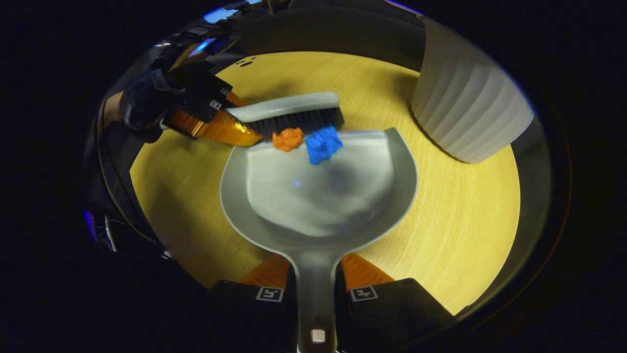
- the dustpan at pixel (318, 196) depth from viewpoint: 6.5 inches
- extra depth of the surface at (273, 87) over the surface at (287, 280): 7.8 inches
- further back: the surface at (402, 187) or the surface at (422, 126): The surface at (422, 126)
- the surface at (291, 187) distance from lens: 6.8 inches
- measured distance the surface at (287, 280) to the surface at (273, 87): 14.7 inches
